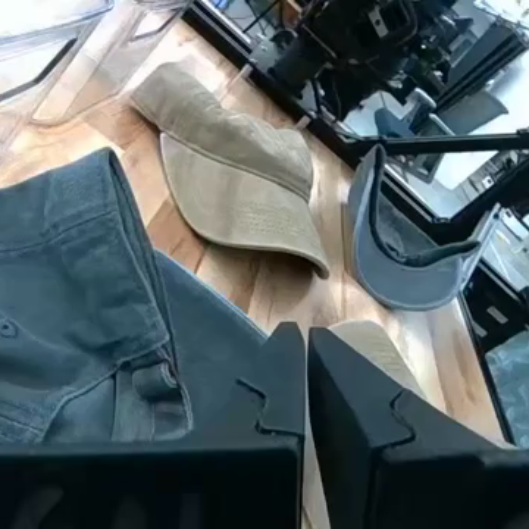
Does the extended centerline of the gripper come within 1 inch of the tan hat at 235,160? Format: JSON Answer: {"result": false}
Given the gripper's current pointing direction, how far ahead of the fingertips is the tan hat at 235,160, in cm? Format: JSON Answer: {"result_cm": 33.2}
